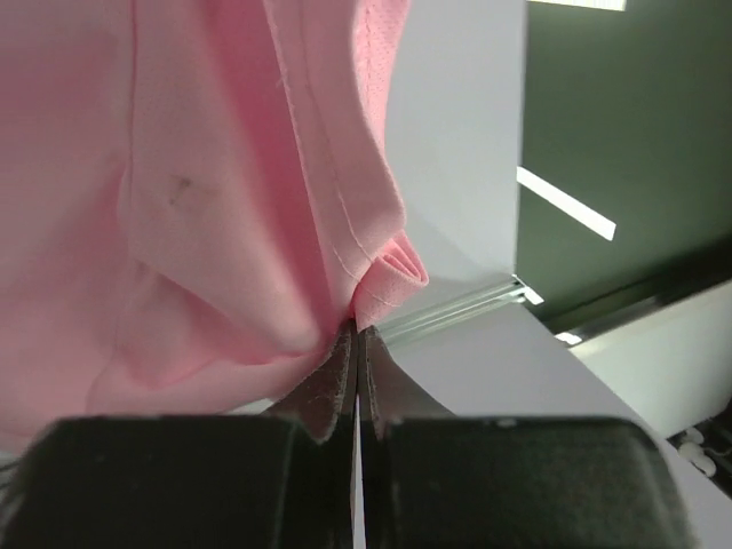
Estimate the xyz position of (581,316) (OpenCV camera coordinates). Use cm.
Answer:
(53.3, 10.0, 108.9)

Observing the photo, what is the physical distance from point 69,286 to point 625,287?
1.22m

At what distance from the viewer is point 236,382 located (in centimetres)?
17.5

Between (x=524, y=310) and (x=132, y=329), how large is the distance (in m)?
0.69

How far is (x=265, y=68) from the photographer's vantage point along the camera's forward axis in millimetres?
150

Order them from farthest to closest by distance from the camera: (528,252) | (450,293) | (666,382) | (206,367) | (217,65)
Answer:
(666,382), (528,252), (450,293), (206,367), (217,65)

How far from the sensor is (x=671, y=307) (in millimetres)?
1242

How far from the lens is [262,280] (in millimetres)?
164

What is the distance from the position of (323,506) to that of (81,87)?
167 mm

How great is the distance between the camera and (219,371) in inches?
7.02

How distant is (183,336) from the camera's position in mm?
184

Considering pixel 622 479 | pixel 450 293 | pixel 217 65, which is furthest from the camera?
pixel 450 293

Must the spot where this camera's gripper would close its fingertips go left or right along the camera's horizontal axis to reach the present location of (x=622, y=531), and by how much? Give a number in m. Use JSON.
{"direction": "right", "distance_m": 0.019}

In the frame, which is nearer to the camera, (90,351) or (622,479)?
(622,479)

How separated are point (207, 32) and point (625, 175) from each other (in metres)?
0.96

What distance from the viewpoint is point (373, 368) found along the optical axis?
0.10 meters

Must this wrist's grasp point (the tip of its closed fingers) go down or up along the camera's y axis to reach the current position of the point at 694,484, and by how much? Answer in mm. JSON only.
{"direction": "down", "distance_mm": 236}

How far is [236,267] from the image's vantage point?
164 mm

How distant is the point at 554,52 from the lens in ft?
2.26

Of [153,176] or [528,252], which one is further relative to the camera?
[528,252]

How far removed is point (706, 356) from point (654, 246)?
0.73 m

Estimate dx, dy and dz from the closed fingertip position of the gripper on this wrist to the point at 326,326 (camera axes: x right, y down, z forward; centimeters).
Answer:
(-1.2, -0.2, 1.6)

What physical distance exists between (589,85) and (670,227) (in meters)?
0.52

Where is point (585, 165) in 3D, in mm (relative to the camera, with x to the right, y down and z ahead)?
(419, -209, 841)

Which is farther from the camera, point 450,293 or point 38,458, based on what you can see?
point 450,293

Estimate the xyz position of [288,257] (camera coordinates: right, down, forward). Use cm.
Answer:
(-2.8, -0.6, 16.6)

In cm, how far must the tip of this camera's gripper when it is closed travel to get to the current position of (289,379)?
3.7
